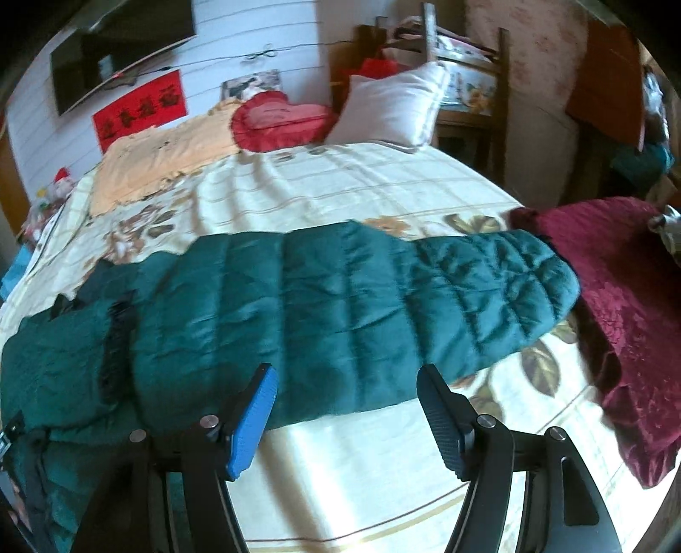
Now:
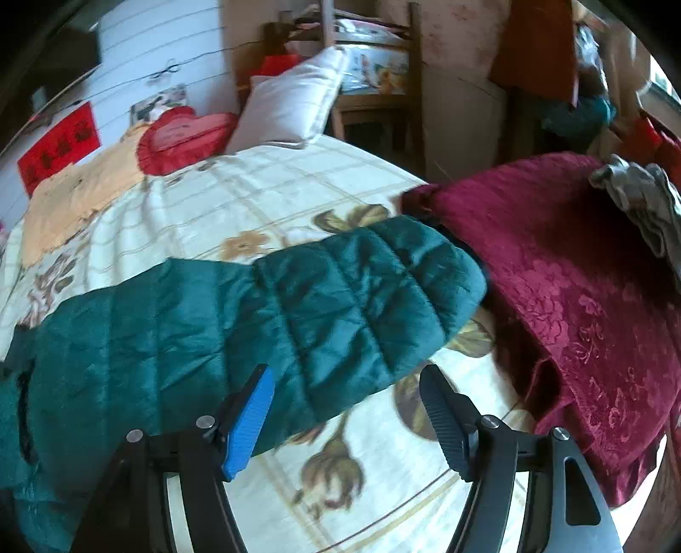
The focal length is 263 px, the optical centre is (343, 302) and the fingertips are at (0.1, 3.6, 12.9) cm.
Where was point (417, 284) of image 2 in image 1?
[539, 281]
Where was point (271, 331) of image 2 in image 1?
[447, 295]
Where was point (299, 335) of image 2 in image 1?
[466, 302]
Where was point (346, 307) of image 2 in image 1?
[494, 289]
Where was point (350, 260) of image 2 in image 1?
[492, 255]
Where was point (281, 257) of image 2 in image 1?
[440, 242]
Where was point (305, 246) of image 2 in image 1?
[454, 238]
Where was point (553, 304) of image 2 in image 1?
[617, 316]
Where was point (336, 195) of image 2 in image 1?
[457, 202]
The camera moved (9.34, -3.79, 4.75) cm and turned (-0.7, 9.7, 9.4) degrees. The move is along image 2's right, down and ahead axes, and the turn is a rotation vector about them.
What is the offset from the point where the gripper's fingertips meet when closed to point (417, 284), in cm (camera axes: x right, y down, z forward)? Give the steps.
Same point in image 1: (539, 281)
Lens distortion: too large to triangulate
Depth by eye ≈ 18.3 cm
Right of the camera ≈ 5.3 cm
Down from the camera ≈ -1.3 cm
Offset = (right, down, depth) − fingertips = (5.3, -1.3, 18.3) − (0.1, 3.6, 12.9) = (5.2, -4.9, 5.4) cm
Would the fingertips close on that exact spot? no
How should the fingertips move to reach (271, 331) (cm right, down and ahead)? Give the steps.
Same point in image 1: (447, 295)
Lens distortion: small
Corrected for the turn = (447, 295) rotated by (0.7, -9.7, -9.4) degrees = (396, 280)
Shift in x = 396 − 271 = 125 px
Pixels from centre = 396 − 343 = 53 px
Depth = (focal length × move right − pixels from centre × move ahead) / shift = (263 × 9.34 − 53 × 4.75) / 125 = (2456.42 − 251.75) / 125 = 2204.67 / 125 = 17.6 cm
Right of the camera = (x − centre x) × depth / focal length = (271 − 343) × 17.6 / 263 = -4.8 cm
Down from the camera = (y − centre y) × depth / focal length = (331 − 302) × 17.6 / 263 = 1.9 cm
Offset = (right, down, depth) − fingertips = (-4.8, 1.9, 17.6) − (0.1, 3.6, 12.9) = (-4.9, -1.7, 4.7) cm
Would the fingertips close on that exact spot? no
